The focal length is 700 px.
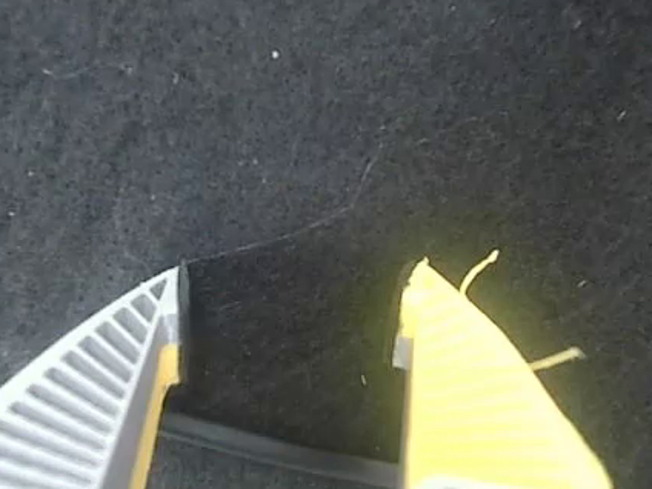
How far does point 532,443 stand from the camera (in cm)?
8.7

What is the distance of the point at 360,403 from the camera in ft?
0.425

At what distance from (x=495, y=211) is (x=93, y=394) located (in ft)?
0.243

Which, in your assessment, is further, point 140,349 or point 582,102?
point 582,102

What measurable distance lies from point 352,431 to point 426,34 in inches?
2.79

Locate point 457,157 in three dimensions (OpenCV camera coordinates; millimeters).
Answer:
(22, -15, 122)

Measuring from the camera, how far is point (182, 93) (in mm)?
111

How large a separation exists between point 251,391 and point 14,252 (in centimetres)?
4.7

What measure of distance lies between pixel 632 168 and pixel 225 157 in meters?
0.071

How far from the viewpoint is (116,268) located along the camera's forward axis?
0.381ft

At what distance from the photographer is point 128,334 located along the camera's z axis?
0.101m

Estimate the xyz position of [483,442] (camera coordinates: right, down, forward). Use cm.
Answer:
(1.8, 2.3, 8.7)

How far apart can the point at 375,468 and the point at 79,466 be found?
66 millimetres

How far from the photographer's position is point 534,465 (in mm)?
84

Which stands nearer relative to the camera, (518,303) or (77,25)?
(77,25)

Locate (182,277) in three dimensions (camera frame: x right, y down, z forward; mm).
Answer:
(-24, 6, 116)

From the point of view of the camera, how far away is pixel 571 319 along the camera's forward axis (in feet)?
0.437

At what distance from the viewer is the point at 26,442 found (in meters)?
0.080

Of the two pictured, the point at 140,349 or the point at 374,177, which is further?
the point at 374,177

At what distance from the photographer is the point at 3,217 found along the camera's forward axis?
0.111 meters

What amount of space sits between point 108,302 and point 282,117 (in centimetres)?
4.3
